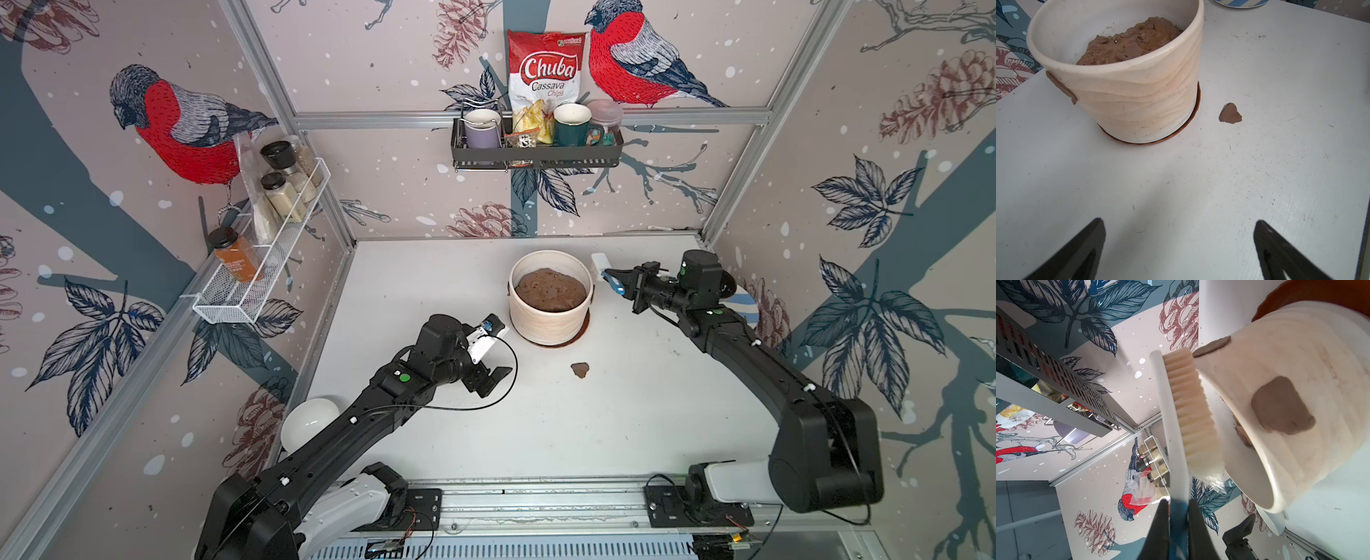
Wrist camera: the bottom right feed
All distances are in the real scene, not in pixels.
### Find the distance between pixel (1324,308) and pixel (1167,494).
~0.738 metres

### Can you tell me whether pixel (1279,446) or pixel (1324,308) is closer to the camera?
Pixel (1279,446) is closer.

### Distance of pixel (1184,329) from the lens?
Around 0.529 metres.

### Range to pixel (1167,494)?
Approximately 0.724 metres.

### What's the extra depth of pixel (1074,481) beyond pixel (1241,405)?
Roughly 0.729 metres farther from the camera.

